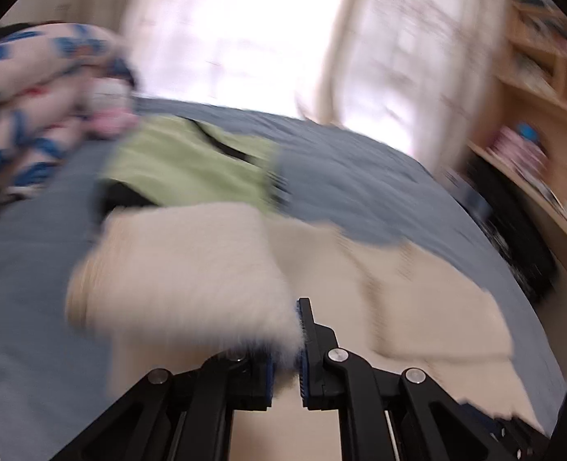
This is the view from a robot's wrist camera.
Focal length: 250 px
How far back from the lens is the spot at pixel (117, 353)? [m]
approximately 0.205 metres
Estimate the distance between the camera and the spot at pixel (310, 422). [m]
approximately 0.192 metres
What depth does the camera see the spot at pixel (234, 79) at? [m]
approximately 0.990 metres
